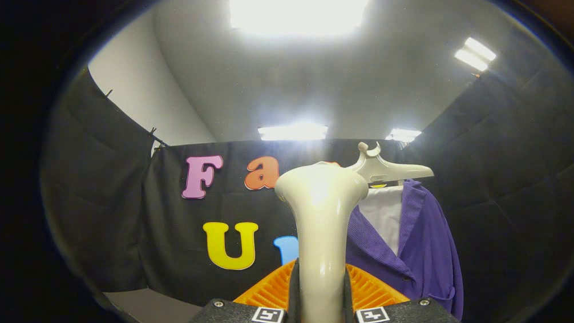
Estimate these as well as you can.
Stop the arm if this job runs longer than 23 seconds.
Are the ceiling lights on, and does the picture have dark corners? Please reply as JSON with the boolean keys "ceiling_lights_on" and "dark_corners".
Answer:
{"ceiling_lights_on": true, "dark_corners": true}
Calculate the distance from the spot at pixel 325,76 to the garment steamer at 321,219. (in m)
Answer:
2.27 m.
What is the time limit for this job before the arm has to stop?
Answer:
23 seconds
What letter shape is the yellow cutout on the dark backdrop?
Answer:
A letter U
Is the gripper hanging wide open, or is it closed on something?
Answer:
Closed on a white object
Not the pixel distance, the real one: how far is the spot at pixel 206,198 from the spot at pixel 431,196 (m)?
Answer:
1.07 m.
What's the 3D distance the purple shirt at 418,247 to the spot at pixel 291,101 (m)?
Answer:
2.48 m.
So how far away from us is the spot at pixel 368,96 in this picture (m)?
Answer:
2.30 m.
